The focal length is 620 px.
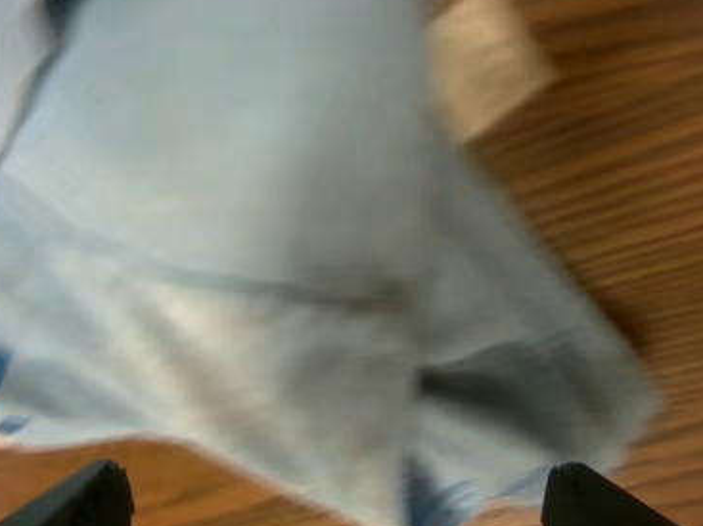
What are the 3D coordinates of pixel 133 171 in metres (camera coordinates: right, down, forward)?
(-0.059, -0.025, 0.166)

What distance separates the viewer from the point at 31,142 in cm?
16.8

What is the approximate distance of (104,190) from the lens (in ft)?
0.556

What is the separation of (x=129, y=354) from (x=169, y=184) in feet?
0.178

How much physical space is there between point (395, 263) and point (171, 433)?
93mm

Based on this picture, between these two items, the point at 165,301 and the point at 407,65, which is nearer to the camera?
the point at 407,65

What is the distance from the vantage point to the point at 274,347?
0.175 m

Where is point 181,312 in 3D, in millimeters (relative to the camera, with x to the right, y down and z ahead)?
(-49, 14, 175)

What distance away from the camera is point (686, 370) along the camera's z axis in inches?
6.53

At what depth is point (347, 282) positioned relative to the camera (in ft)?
0.542

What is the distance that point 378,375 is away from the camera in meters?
0.173

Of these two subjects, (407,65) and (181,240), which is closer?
(407,65)

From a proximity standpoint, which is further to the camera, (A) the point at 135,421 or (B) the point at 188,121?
(A) the point at 135,421

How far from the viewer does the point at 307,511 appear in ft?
0.691

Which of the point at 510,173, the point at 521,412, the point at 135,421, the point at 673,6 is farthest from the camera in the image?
the point at 135,421

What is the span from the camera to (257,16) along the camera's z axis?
5.71 inches

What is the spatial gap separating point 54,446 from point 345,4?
17.7 cm

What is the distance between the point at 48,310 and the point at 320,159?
9.7 cm

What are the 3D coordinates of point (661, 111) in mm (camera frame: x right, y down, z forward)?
(69, -34, 141)

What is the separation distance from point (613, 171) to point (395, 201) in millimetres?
52

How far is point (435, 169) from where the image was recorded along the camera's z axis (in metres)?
0.152

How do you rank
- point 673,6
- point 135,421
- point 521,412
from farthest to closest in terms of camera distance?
point 135,421 → point 521,412 → point 673,6
